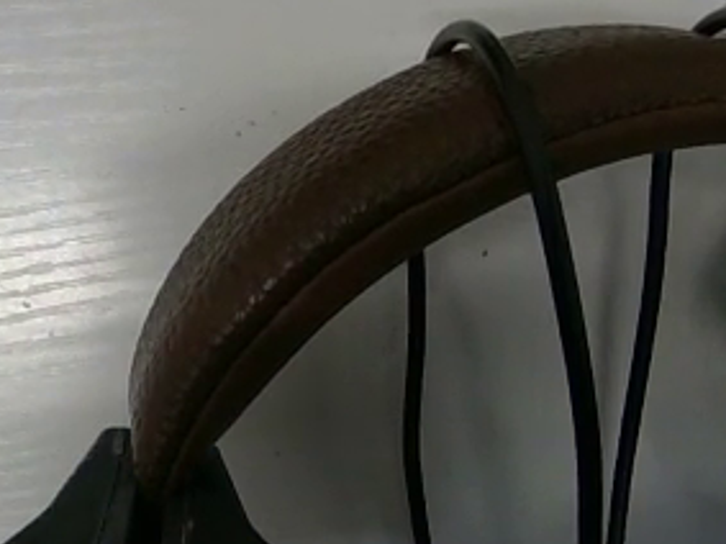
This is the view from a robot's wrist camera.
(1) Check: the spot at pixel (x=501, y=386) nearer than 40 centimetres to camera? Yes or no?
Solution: Yes
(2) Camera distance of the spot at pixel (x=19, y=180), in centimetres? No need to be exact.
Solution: 16 centimetres
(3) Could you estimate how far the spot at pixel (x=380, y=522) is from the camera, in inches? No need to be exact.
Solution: 7 inches
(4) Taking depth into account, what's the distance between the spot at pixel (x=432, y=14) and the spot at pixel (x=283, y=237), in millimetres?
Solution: 76 millimetres
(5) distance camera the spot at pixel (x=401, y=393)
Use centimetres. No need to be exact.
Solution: 17 centimetres
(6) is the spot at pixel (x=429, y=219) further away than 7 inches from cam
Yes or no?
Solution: No
